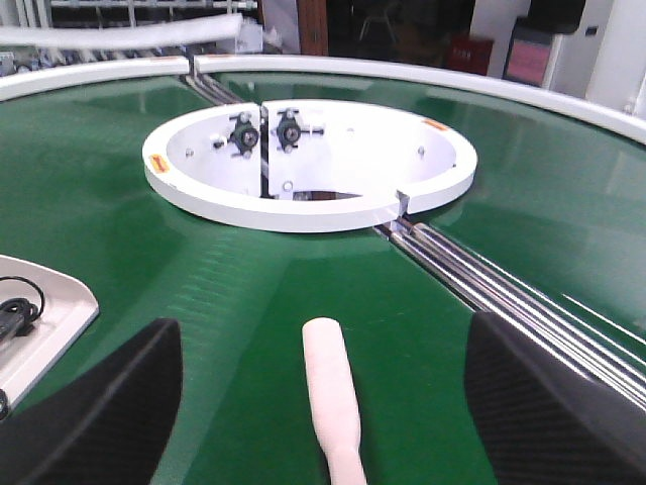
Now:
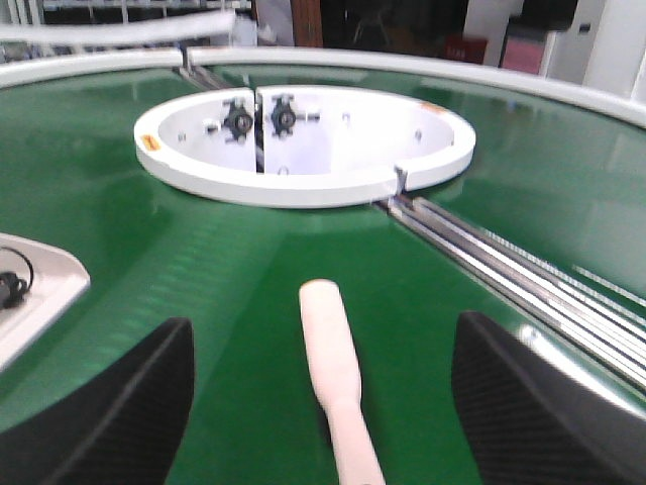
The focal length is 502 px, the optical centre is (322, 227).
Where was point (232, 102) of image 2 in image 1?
[238, 117]
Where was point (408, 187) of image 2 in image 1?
[409, 211]
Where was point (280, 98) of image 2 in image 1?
[285, 112]
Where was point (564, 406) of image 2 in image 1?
on the gripper
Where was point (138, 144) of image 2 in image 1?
[147, 165]
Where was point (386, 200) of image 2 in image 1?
[387, 224]
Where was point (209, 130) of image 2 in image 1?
[215, 146]
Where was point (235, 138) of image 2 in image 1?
[241, 153]
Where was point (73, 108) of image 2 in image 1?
[81, 121]
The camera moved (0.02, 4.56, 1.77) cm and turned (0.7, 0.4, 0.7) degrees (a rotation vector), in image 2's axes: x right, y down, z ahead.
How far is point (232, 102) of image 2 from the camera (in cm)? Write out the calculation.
Match in image 1: (238, 117)
Lens distortion: small
Corrected for the turn = (238, 117) rotated by (-0.7, -0.4, -0.7) degrees = (233, 124)
Shift in y = 124 − 102 = 22 px
Pixels from centre = 124 − 227 = -103 px
Depth = (focal length × move down − pixels from centre × move ahead) / shift = (502 × 4.56 − (-103) × 1.77) / 22 = (2289.12 − (-182.31)) / 22 = 2471.43 / 22 = 112.3 cm
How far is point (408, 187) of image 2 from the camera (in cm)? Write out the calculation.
Match in image 1: (409, 211)
Lens distortion: small
Corrected for the turn = (409, 211) rotated by (-0.7, -0.4, -0.7) degrees = (405, 216)
Shift in y = 216 − 187 = 29 px
Pixels from centre = 216 − 227 = -11 px
Depth = (focal length × move down − pixels from centre × move ahead) / shift = (502 × 4.56 − (-11) × 1.77) / 29 = (2289.12 − (-19.47)) / 29 = 2308.59 / 29 = 79.6 cm
